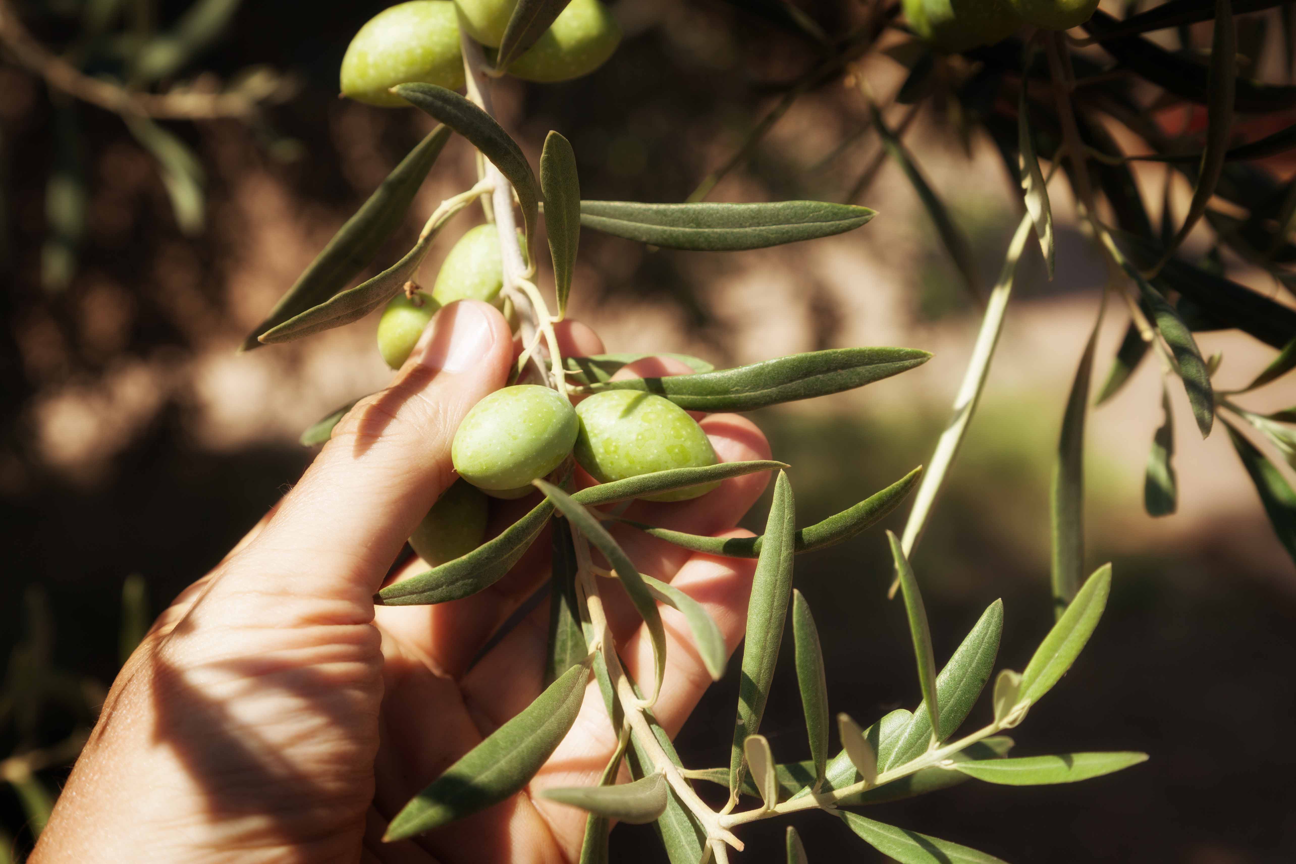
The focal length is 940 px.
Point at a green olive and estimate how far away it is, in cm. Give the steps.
Pixel: (640, 439)
Opposite edges: (577, 416), (714, 463)
Apparent size = sqrt((714 - 577)**2 + (463 - 416)**2) = 145 px
Real size ~ 2.4 cm
Depth = focal length * real size / apparent size = 940 * 2.4 / 145 = 15.6 cm
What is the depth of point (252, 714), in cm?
15.6
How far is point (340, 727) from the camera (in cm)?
16.4
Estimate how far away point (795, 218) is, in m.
0.156
